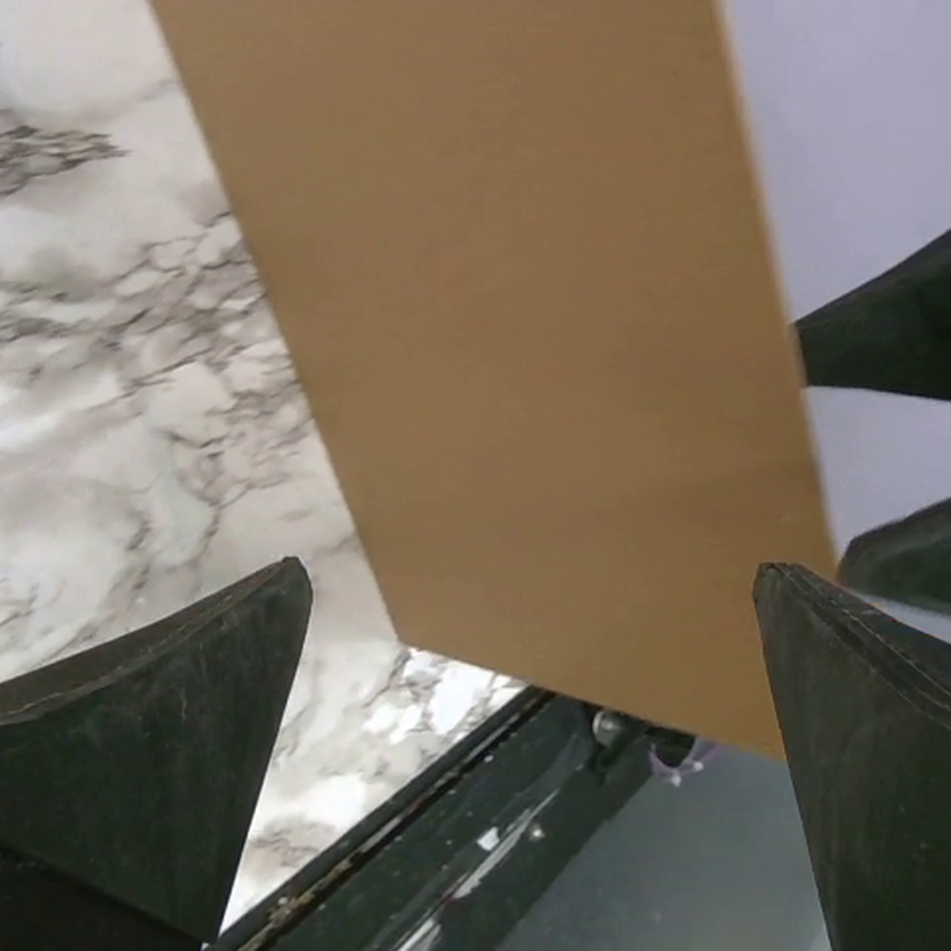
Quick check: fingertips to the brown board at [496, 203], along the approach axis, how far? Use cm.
About 16.6 centimetres along the axis.
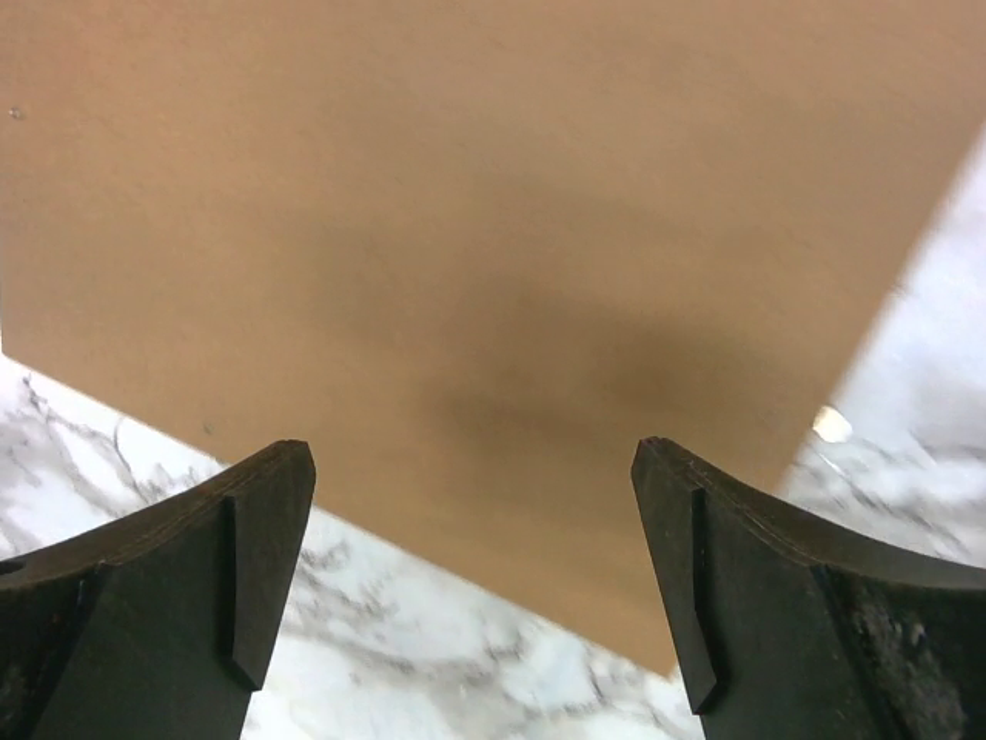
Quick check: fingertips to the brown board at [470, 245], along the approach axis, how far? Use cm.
About 6.5 centimetres along the axis.
